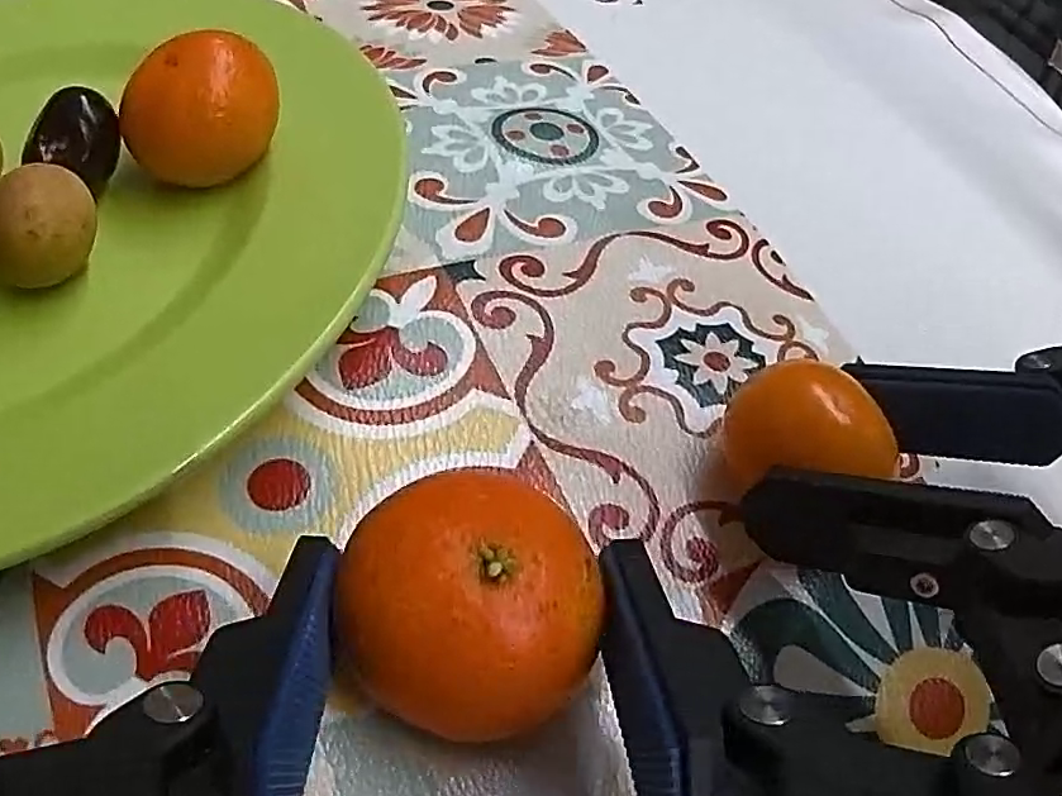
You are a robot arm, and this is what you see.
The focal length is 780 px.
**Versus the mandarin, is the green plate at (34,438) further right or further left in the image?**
Left

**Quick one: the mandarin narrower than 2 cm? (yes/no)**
No

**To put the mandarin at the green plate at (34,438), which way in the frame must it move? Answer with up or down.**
Up

